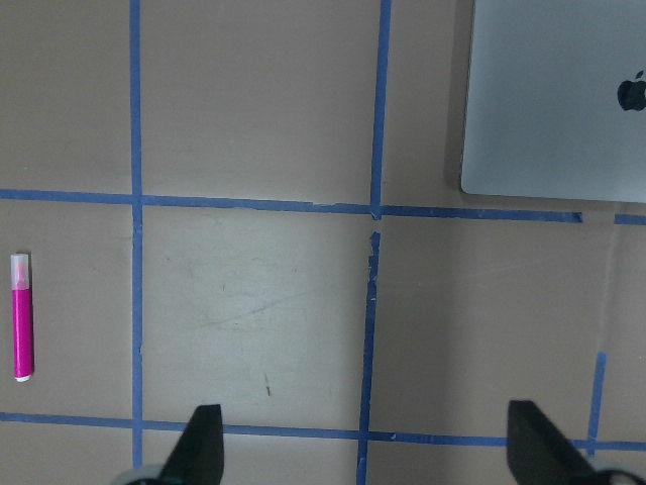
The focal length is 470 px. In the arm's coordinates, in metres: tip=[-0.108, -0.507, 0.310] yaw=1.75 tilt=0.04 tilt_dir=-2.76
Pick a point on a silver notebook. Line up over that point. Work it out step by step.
Silver notebook: at (555, 95)
Going straight down, the gripper lands at: (343, 277)
Offset right in the picture ~ 0.204 m
Offset up in the picture ~ 0.173 m
Picture right, in the arm's axes = (cos(yaw), sin(yaw)) = (cos(1.75), sin(1.75)) = (-0.178, 0.984)
Picture up, in the arm's axes = (-sin(yaw), cos(yaw)) = (-0.984, -0.178)
Move = offset right * picture right + offset up * picture up = 0.204 * (-0.178, 0.984) + 0.173 * (-0.984, -0.178) = (-0.207, 0.170) m
Goal = tip + move = (-0.108, -0.507) + (-0.207, 0.170) = (-0.315, -0.337) m
Length of the move = sqrt((-0.207)**2 + 0.170**2) = 0.268 m
Already lined up (within 0.02 m)? 0.268 >= 0.02, so no
